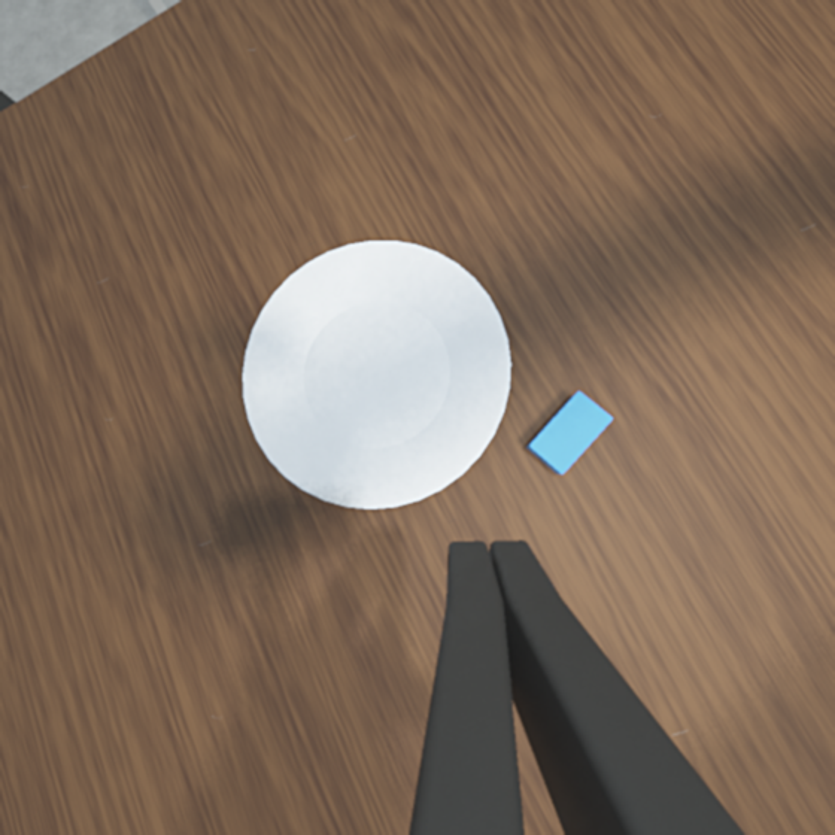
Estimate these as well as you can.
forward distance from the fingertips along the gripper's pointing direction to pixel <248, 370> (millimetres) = 243
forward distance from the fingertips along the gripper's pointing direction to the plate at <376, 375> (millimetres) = 240
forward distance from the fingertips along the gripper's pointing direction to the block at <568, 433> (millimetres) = 188
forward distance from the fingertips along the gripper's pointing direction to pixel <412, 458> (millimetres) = 204
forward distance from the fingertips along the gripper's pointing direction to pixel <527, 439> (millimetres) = 208
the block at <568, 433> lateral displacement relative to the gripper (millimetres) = right: 90
